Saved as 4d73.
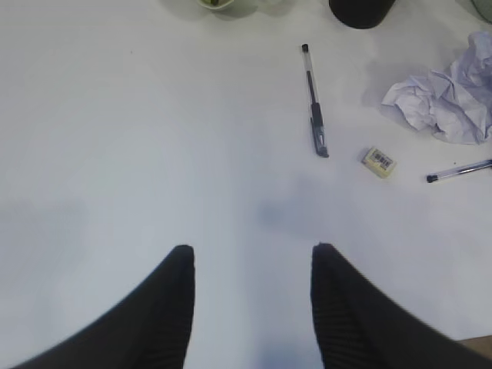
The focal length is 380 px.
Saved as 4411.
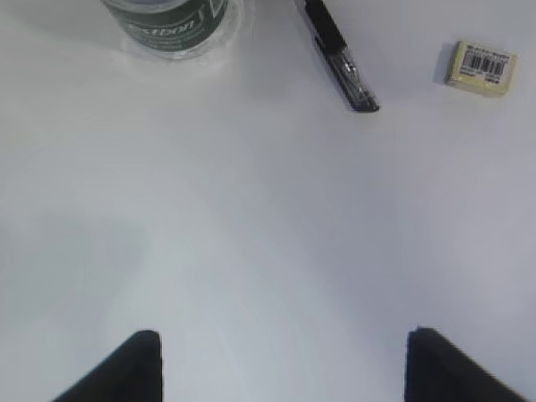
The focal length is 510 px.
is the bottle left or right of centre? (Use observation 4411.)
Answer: left
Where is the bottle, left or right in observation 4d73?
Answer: right
